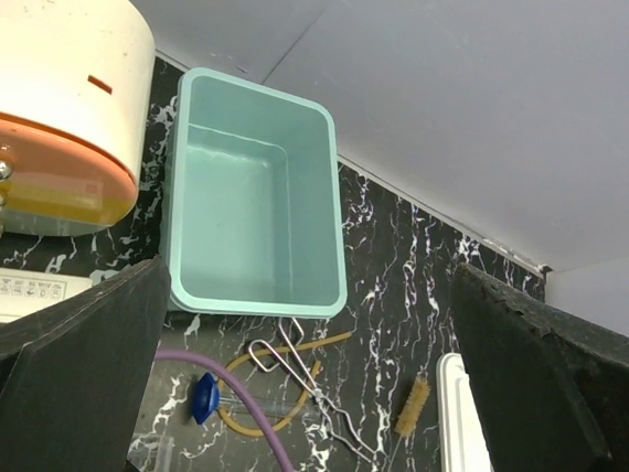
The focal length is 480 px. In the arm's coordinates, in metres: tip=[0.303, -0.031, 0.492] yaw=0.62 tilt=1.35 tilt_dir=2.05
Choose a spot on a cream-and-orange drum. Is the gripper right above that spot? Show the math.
Cream-and-orange drum: at (4, 47)
Going straight down, the gripper lands at: (73, 382)
Gap right in the image ≈ -0.124 m
Gap up in the image ≈ 0.207 m
Image right, in the arm's axes = (cos(yaw), sin(yaw)) = (cos(0.62), sin(0.62)) = (0.814, 0.581)
Image up, in the arm's axes = (-sin(yaw), cos(yaw)) = (-0.581, 0.814)
Move = gap right × image right + gap up × image up = -0.124 × (0.814, 0.581) + 0.207 × (-0.581, 0.814) = (-0.221, 0.096) m
Goal = tip + move = (0.303, -0.031) + (-0.221, 0.096) = (0.082, 0.065) m
Distance to move = √((-0.221)² + 0.096²) = 0.241 m
Lined up (within 0.02 m)? 0.241 ≥ 0.02, so no
